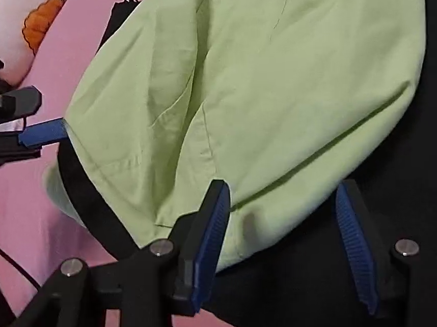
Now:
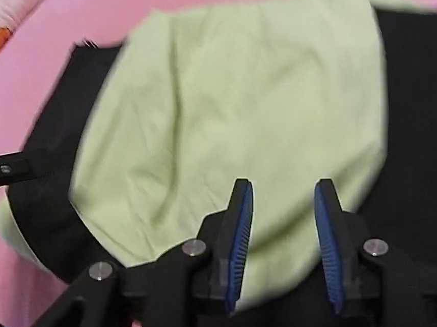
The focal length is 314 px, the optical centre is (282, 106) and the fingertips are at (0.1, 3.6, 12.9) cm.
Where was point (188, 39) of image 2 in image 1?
out of view
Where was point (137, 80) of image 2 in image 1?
[160, 26]
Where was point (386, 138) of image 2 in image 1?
[418, 77]
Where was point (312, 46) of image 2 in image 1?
out of view
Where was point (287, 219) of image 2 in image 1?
[288, 168]
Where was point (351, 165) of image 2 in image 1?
[374, 111]
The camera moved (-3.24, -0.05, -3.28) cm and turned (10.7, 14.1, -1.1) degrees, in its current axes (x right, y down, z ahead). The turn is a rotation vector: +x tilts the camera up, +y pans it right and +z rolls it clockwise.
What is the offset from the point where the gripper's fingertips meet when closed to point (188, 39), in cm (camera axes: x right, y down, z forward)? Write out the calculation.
Same point in image 1: out of view, so can't triangulate
Depth ~ 30.9 cm
Right of the camera ~ -9.8 cm
Down from the camera ~ -7.0 cm
From the fingertips = (right, down, depth) - fingertips = (-9.8, -7.0, 30.9) - (0.1, 3.6, 12.9) = (-9.9, -10.6, 18.0) cm
Between the fingers? no
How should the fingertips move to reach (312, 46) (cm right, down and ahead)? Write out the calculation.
Same point in image 1: out of view, so can't triangulate
Depth ~ 26.8 cm
Right of the camera = (x - centre x) * depth / focal length = (312 - 282) * 26.8 / 314 = 2.6 cm
Down from the camera = (y - centre y) * depth / focal length = (46 - 106) * 26.8 / 314 = -5.1 cm
From the fingertips = (right, down, depth) - fingertips = (2.6, -5.1, 26.8) - (0.1, 3.6, 12.9) = (2.5, -8.7, 13.9) cm
Between the fingers? no
